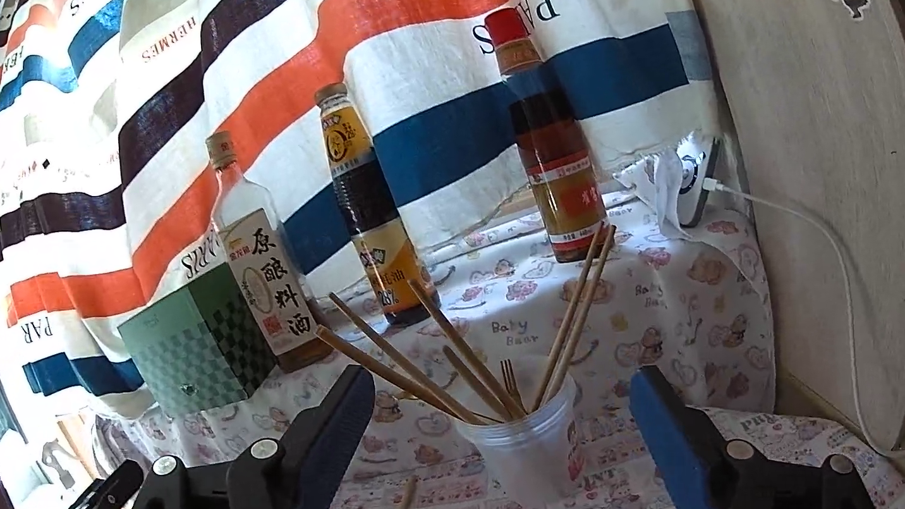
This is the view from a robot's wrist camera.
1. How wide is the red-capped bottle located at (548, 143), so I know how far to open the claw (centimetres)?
6.2
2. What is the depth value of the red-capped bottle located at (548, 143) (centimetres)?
34.0
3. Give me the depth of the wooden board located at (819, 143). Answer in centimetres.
19.1
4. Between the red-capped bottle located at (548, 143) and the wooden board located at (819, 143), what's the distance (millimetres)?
233
